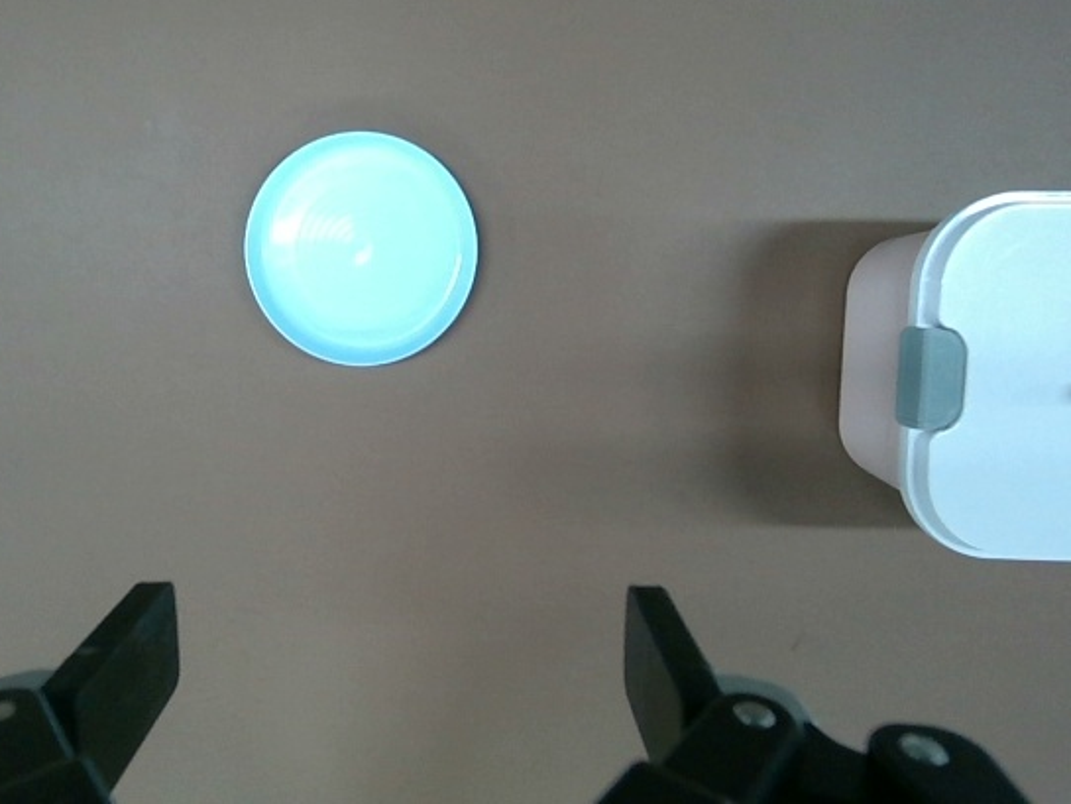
**Is the light blue plate at 362,248 wider than 84 mm across?**
yes

**To get the white lidded box at 993,382 over to the light blue plate at 362,248, would it have to go right or left in the image?**
left

**If the robot picked up the light blue plate at 362,248, which way would it have to carry it in the image to reach the white lidded box at 993,382, down or up?**
down

